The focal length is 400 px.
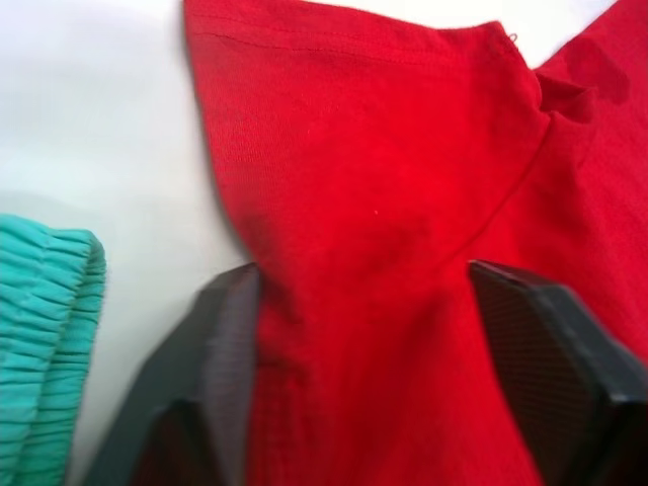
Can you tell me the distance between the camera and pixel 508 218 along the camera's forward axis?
132 millimetres

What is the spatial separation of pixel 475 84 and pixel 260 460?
14.9cm

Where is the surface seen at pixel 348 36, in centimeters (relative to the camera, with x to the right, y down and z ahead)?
(0.9, -7.3, 14.0)

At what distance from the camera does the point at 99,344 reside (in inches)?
3.58

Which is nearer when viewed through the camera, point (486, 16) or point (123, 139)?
point (123, 139)

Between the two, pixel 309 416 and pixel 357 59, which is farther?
pixel 357 59

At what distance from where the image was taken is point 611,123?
16.8 cm

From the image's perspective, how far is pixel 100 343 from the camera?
9.1cm

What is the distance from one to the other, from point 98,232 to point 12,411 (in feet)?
0.14

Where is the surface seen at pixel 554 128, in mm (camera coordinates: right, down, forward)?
(87, -43, 150)

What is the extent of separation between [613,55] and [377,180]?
0.513 feet

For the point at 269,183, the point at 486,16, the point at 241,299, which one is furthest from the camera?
the point at 486,16

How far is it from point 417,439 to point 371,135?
3.51 inches

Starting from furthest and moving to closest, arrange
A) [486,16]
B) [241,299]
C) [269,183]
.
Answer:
[486,16] > [269,183] > [241,299]

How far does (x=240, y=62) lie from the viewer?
0.12m

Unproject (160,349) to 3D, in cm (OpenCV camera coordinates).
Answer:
(-2.6, 1.7, 6.3)

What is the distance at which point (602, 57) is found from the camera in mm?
185

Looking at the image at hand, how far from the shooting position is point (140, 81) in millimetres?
116

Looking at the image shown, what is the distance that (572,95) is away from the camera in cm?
16.6

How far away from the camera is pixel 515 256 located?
0.404ft

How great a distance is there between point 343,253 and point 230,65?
0.07m

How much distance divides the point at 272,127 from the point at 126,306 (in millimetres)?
62

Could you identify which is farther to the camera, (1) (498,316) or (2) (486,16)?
(2) (486,16)
